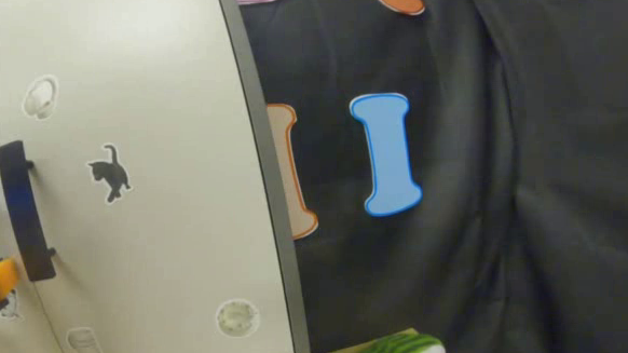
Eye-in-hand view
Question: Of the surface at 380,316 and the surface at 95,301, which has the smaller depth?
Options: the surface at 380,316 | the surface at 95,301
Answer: the surface at 95,301

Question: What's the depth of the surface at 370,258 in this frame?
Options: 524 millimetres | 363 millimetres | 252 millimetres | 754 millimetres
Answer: 754 millimetres

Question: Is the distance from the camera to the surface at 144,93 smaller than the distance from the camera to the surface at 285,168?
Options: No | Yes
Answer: Yes

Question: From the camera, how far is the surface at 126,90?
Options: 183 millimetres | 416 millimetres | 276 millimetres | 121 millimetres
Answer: 276 millimetres

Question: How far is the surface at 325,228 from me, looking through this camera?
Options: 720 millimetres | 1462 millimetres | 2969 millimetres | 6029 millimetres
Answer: 720 millimetres

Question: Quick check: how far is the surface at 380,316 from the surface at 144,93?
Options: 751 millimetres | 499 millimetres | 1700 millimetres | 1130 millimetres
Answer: 751 millimetres

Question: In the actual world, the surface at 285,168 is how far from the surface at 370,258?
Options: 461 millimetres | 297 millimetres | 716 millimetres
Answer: 297 millimetres

